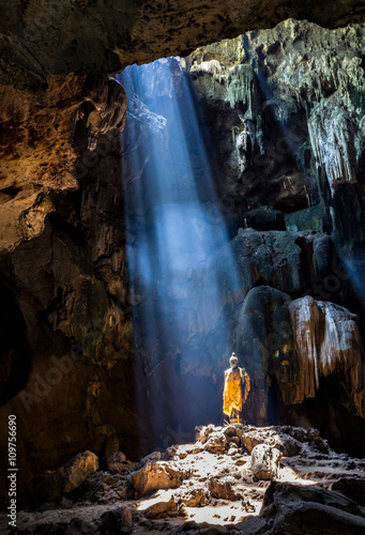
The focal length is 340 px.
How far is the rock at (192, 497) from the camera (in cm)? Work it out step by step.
Endpoints: (175, 500), (209, 495)
Physical size ≈ 32.4 cm
Size in the image = √((209 - 175)² + (500 - 495)²) = 34 px
Distance = focal length · physical size / size in the image = 340 · 32.4 / 34 = 324.0 cm
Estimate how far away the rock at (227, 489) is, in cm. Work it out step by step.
Endpoints: (208, 488), (242, 496)
Physical size ≈ 33.8 cm
Size in the image = √((242 - 208)² + (496 - 488)²) = 35 px
Distance = focal length · physical size / size in the image = 340 · 33.8 / 35 = 328.3 cm
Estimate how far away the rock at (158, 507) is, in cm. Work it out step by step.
Endpoints: (144, 517), (177, 503)
Physical size ≈ 31.7 cm
Size in the image = √((177 - 144)² + (517 - 503)²) = 36 px
Distance = focal length · physical size / size in the image = 340 · 31.7 / 36 = 299.4 cm
